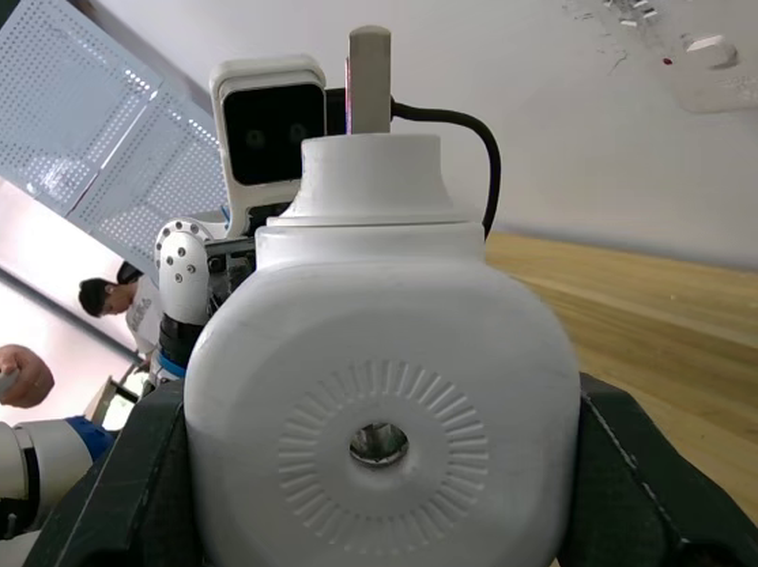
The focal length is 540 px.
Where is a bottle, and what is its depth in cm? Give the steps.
Location: (381, 404)
Edge pixels: (187, 380), (577, 380)
Size in the image = 577 − 187 = 390 px
True size ≈ 5.5 cm
Distance = focal length × true size ÷ size in the image = 540 × 5.5 ÷ 390 = 7.6 cm
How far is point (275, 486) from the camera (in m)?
0.08
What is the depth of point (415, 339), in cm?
7.3
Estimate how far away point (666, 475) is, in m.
0.06
